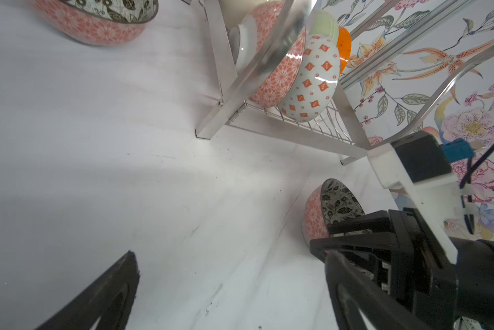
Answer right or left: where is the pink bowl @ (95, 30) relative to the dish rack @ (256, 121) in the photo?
left
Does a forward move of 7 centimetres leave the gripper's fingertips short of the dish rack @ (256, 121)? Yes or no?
yes
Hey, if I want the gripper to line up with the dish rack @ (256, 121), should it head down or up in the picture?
up
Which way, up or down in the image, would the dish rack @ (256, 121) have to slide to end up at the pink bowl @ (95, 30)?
up
